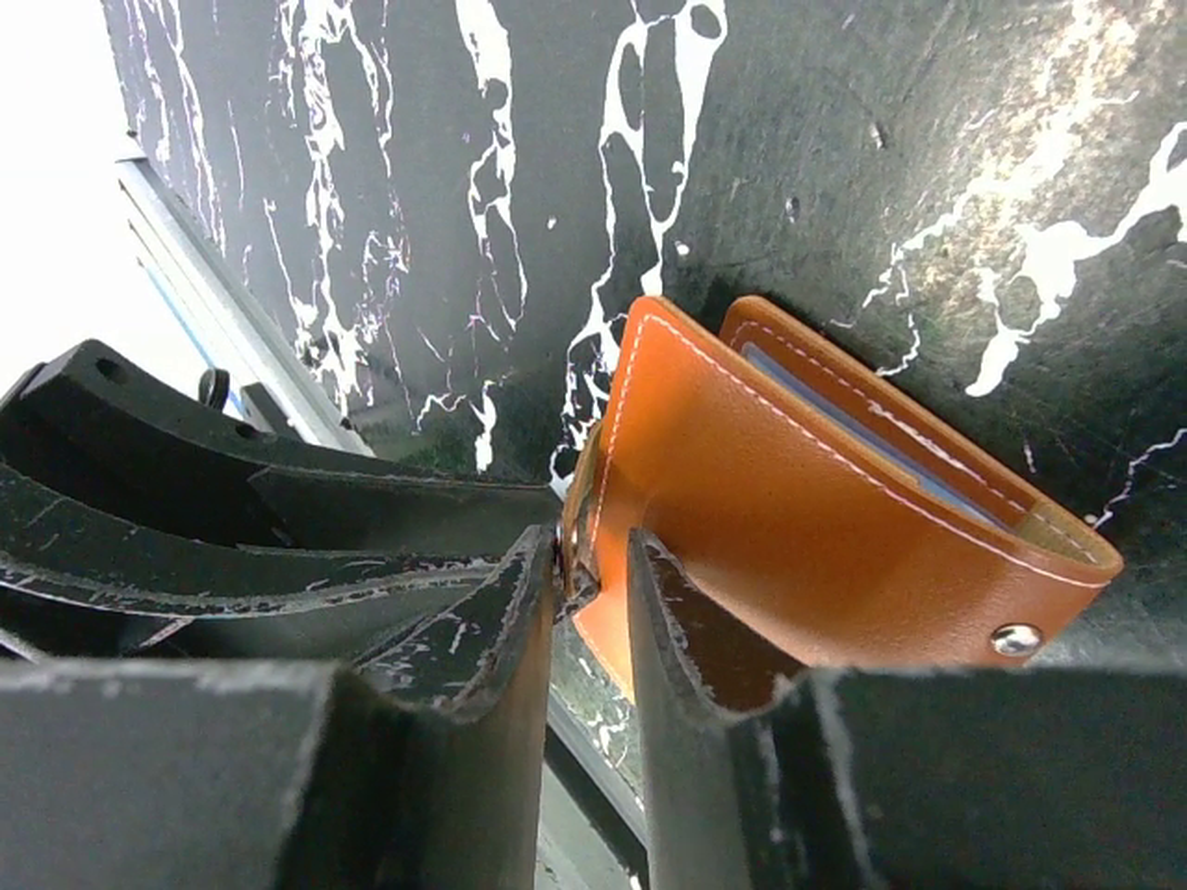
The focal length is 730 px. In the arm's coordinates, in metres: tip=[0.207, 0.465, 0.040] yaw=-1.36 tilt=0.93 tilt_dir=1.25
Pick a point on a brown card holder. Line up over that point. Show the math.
Brown card holder: at (826, 508)
Going straight down, the gripper lands at: (622, 533)
Gap right in the picture ≈ 0.046 m
Gap up in the picture ≈ 0.026 m
Picture right, in the arm's axes = (cos(yaw), sin(yaw)) = (cos(-1.36), sin(-1.36)) = (0.209, -0.978)
Picture up, in the arm's axes = (-sin(yaw), cos(yaw)) = (0.978, 0.209)
Move = gap right * picture right + gap up * picture up = 0.046 * (0.209, -0.978) + 0.026 * (0.978, 0.209) = (0.035, -0.040) m
Goal = tip + move = (0.207, 0.465) + (0.035, -0.040) = (0.242, 0.425) m
Distance to move = sqrt(0.035^2 + (-0.040)^2) = 0.053 m
Lined up before moving (within 0.02 m)? 0.053 >= 0.02, so no
